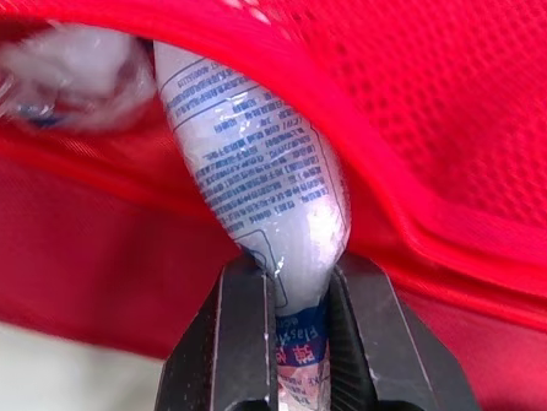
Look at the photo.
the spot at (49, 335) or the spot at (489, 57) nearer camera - The spot at (49, 335).
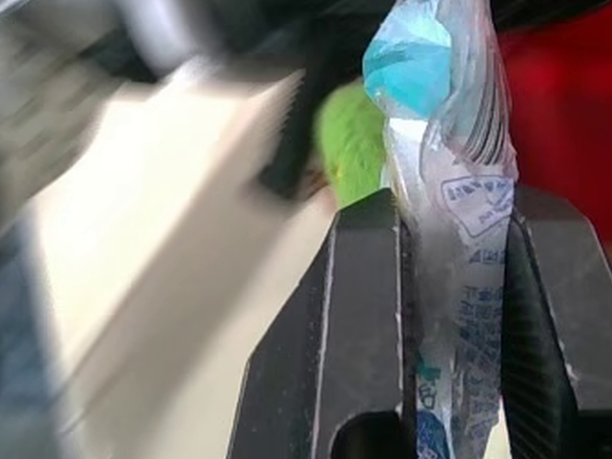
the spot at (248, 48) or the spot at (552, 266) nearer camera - The spot at (552, 266).
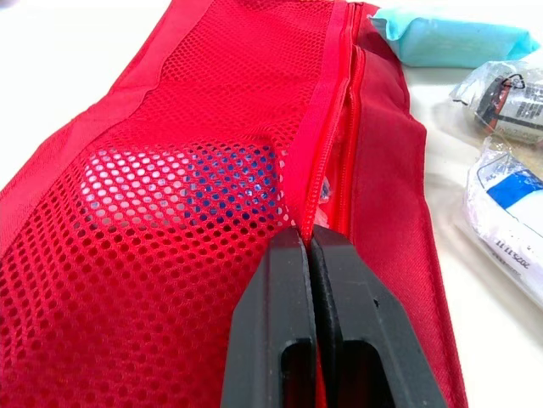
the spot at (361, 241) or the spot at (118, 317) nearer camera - The spot at (118, 317).
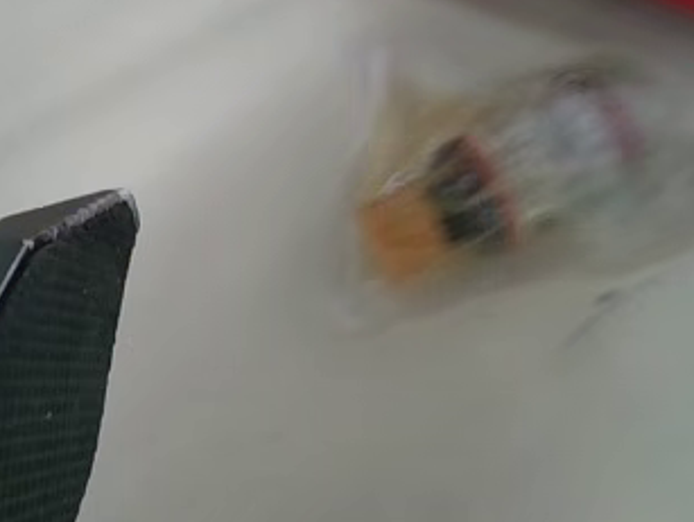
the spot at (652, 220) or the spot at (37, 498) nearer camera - The spot at (37, 498).
